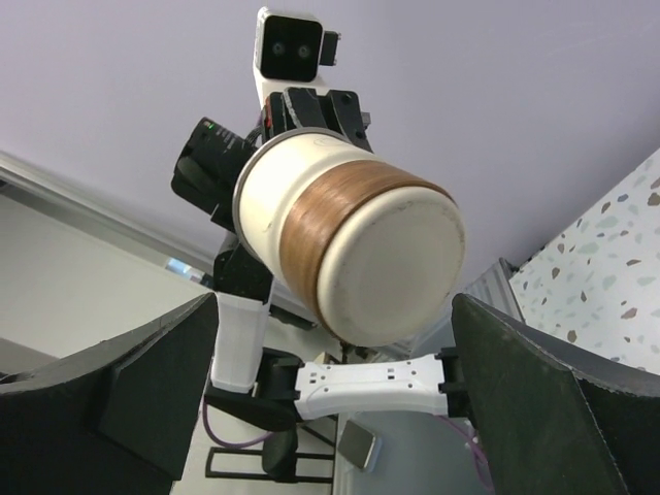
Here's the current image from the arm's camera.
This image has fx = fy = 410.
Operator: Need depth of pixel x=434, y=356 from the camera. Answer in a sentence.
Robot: The distance from the camera to pixel x=434, y=356 is 522 mm.
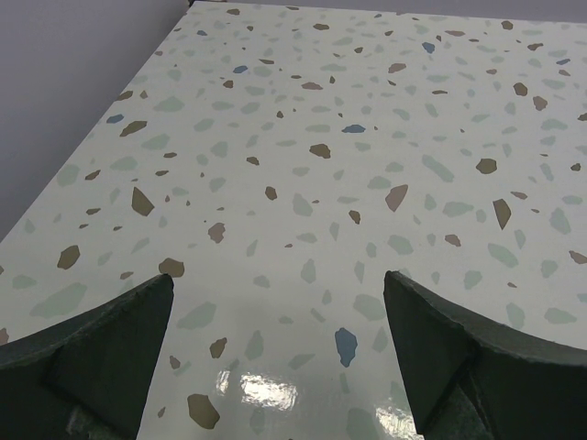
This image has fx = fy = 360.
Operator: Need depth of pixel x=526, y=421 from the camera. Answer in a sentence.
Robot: The distance from the camera to pixel x=526, y=421 is 62 mm.
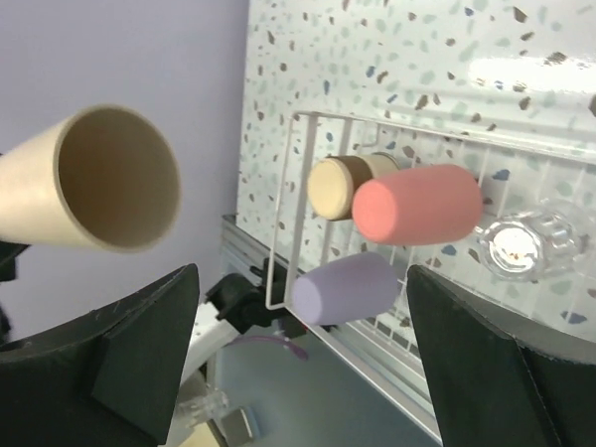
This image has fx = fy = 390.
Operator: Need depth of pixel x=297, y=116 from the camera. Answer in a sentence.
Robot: The distance from the camera to pixel x=297, y=116 is 647 mm.
